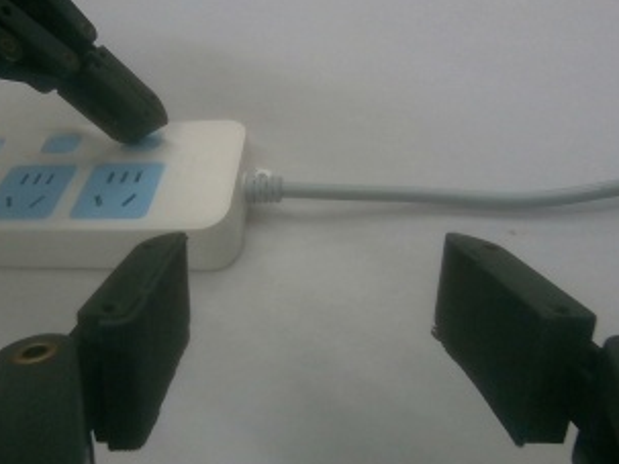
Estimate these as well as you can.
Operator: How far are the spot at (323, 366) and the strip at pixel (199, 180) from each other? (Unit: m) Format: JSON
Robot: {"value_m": 0.090}
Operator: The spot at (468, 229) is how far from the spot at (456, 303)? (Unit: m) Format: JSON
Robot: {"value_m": 0.111}
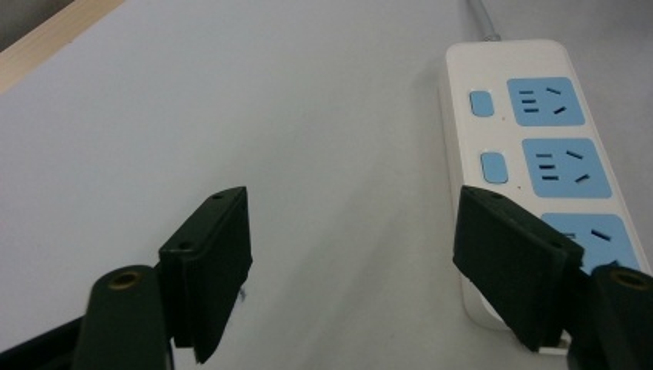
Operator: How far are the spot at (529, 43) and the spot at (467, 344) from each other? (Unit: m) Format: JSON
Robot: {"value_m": 0.179}
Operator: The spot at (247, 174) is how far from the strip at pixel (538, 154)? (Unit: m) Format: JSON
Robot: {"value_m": 0.168}
